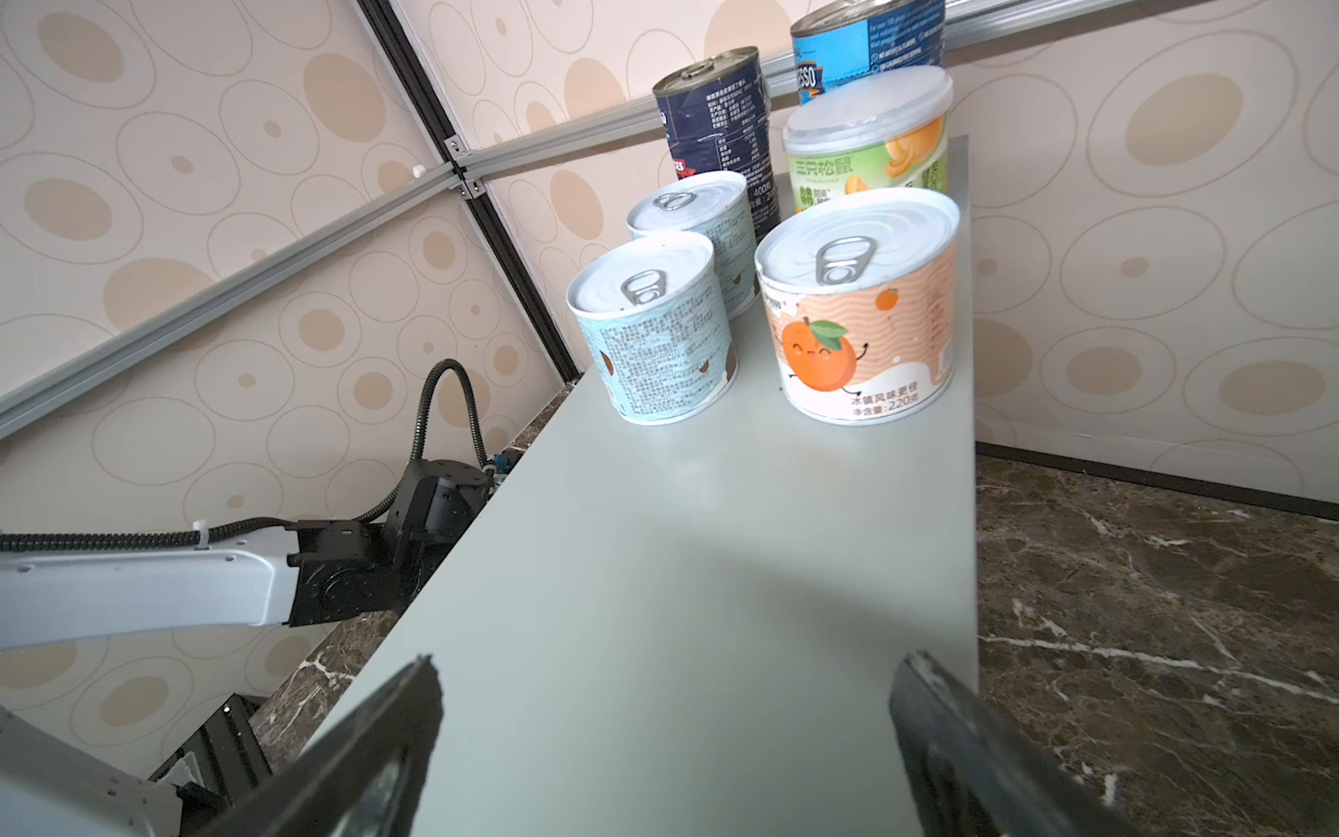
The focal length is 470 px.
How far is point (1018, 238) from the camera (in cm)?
45.0
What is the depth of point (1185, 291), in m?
0.407
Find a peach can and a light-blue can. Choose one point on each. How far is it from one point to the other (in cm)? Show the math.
Peach can: pixel (858, 274), depth ≈ 16.5 cm
Light-blue can: pixel (644, 300), depth ≈ 20.6 cm
Offset across the image ≈ 7.8 cm
Depth offset = 20.6 - 16.5 = 4.1 cm
Straight-line distance = √(offset across the image² + depth offset²) = √(7.8² + 4.1²) = 8.8 cm
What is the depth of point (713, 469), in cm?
20.4
